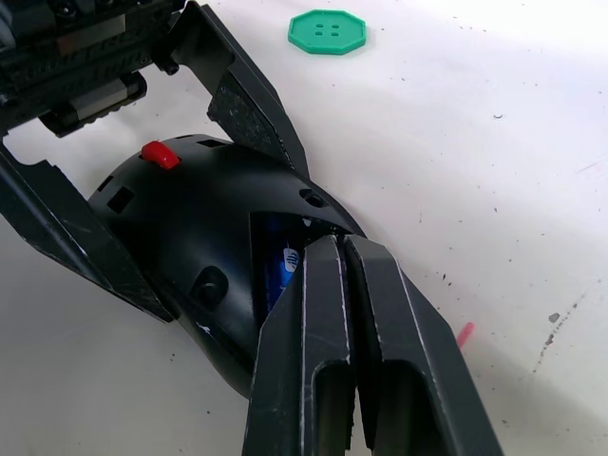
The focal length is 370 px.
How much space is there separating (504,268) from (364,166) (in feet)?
0.221

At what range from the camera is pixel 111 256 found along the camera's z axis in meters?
0.102

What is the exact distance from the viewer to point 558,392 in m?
0.105

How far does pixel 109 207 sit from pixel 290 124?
0.229 ft

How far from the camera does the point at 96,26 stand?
0.352 feet

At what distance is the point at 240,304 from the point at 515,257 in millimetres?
98

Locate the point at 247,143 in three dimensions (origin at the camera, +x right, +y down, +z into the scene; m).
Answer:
(-0.021, -0.030, 0.142)

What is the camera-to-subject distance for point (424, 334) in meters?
0.061

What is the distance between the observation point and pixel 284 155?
0.136 m

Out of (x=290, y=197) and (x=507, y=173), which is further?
(x=507, y=173)

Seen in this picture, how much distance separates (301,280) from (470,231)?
92 mm

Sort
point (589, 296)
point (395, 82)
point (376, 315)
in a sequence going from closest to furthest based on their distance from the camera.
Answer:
point (376, 315) → point (589, 296) → point (395, 82)

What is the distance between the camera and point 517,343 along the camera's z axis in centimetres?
11.3

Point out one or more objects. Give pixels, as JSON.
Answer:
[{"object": "battery", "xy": [286, 269]}]

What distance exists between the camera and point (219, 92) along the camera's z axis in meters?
0.139

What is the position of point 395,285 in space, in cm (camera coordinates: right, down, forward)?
(1.7, 1.2, 6.9)

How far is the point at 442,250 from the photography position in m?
0.134

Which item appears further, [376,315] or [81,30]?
[81,30]
